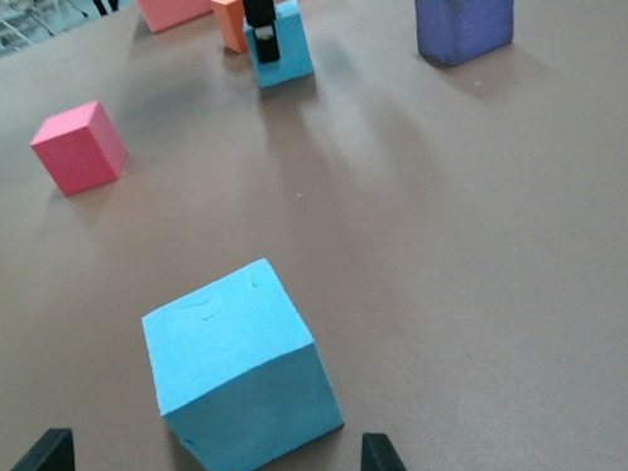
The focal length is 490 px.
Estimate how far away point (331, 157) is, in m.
0.387
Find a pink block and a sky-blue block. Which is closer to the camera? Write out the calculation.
Pink block: at (78, 145), depth ~ 45.0 cm
Sky-blue block: at (244, 392), depth ~ 18.5 cm
Comparison: 18.5 < 45.0
Closer to the camera: sky-blue block
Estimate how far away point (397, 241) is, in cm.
29.4
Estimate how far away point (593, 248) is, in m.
0.247
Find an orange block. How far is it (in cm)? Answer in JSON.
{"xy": [228, 4], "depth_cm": 60.4}
